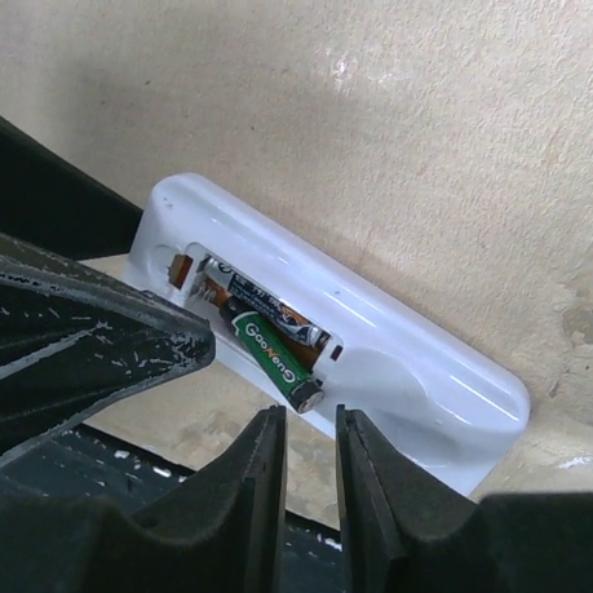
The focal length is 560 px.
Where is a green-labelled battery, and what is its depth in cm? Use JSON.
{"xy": [287, 374], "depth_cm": 16.1}
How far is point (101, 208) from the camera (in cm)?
18.0
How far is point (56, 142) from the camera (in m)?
0.20
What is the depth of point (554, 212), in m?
0.15
